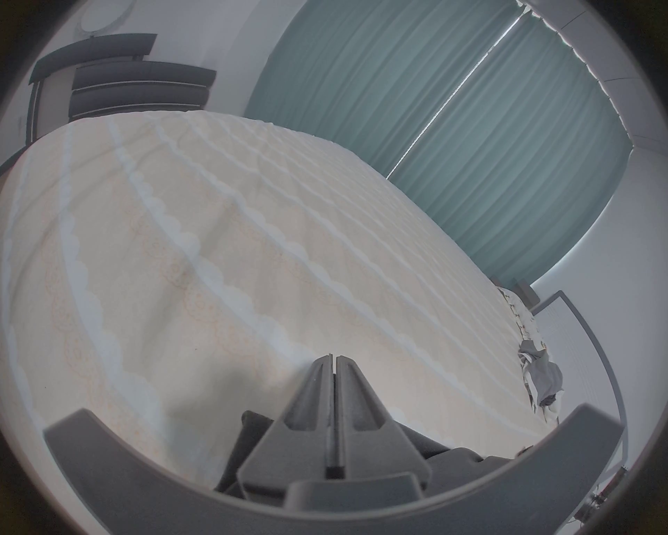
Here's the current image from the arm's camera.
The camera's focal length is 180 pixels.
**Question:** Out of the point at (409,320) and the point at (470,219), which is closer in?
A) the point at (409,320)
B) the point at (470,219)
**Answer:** A) the point at (409,320)

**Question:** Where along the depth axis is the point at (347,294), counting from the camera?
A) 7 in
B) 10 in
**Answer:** A) 7 in

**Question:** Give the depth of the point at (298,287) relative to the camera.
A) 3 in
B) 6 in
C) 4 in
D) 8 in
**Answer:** B) 6 in

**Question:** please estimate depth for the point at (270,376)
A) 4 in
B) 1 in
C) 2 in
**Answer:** A) 4 in

